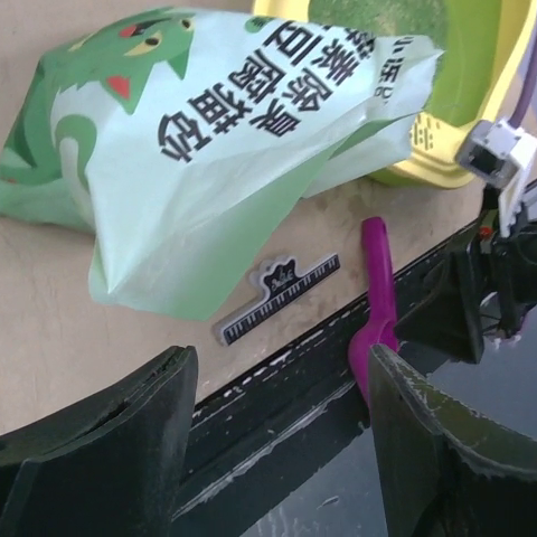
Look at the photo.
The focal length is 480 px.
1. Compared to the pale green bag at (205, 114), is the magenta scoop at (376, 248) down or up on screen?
down
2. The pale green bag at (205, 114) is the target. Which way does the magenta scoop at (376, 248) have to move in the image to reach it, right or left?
left
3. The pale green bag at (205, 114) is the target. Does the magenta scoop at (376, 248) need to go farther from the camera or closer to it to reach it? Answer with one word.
closer
